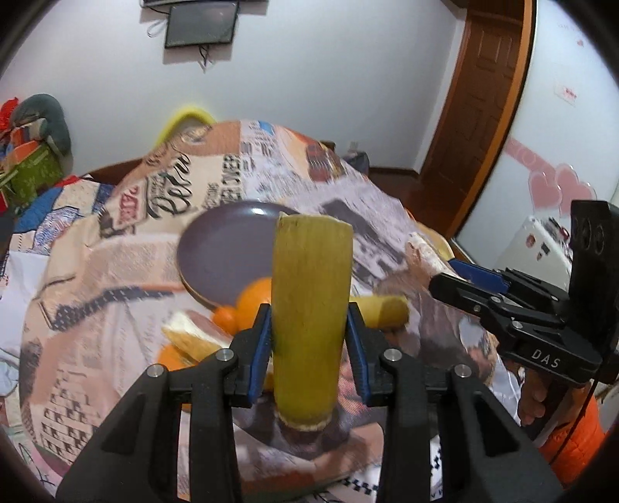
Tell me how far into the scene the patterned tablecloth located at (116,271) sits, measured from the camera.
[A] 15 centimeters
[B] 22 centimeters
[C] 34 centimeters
B
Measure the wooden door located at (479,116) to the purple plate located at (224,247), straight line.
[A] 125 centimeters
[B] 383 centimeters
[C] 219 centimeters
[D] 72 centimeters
C
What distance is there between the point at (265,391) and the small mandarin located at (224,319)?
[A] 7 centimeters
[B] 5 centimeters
A
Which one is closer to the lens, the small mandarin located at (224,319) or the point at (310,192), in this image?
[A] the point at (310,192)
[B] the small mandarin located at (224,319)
B
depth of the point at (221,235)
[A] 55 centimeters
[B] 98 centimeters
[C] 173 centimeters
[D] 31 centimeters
D
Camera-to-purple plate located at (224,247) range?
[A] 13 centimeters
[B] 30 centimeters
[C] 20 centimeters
B
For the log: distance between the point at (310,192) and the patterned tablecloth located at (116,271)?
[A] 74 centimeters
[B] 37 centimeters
B
